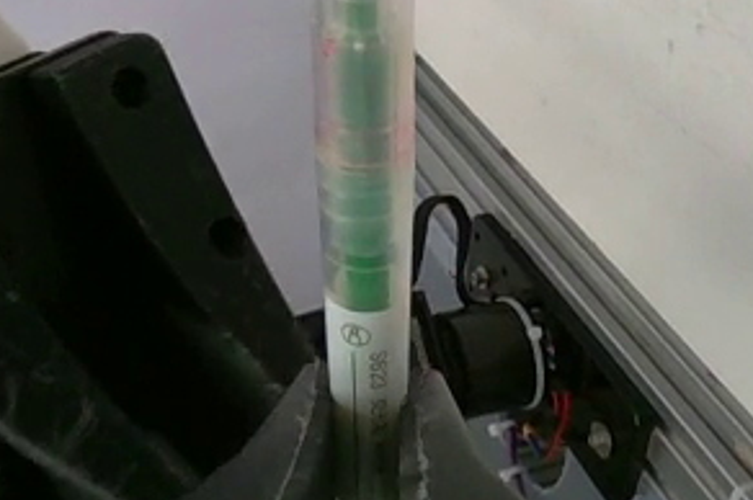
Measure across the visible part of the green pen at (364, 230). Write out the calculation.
Actual size ≈ 1.1 cm
Opposite edges: (323, 231), (411, 230)
Size in pixels = √((411 − 323)² + (231 − 230)²) = 88 px
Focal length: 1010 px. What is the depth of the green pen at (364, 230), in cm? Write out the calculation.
Distance from the camera = focal length × actual size / size in pixels = 1010 × 1.1 / 88 = 12.6 cm
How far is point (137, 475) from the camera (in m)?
0.160
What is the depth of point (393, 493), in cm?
15.3
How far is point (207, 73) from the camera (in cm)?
75.5
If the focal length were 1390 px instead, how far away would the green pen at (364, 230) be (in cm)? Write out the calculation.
Distance from the camera = focal length × actual size / size in pixels = 1390 × 1.1 / 88 = 17.4 cm
